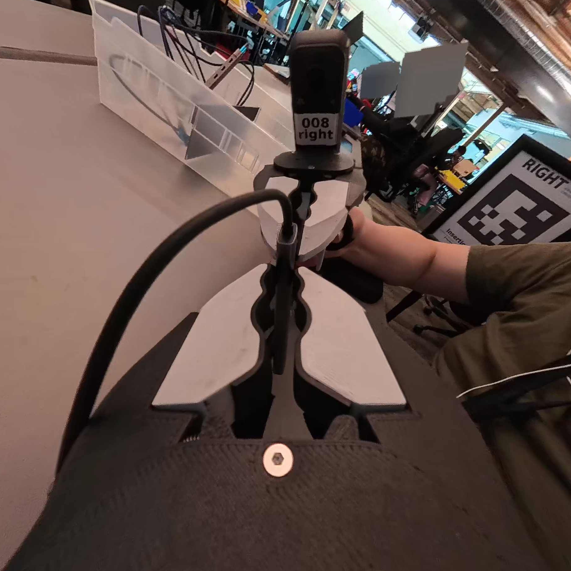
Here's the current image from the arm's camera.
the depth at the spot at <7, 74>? Depth: 279 mm.
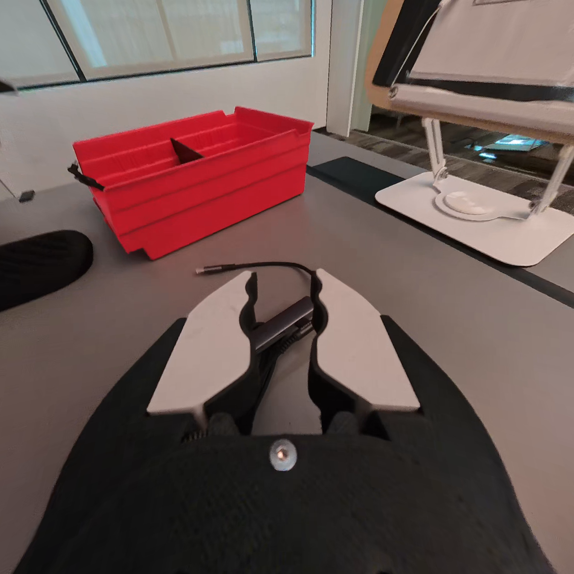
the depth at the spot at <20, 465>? Depth: 165 mm.
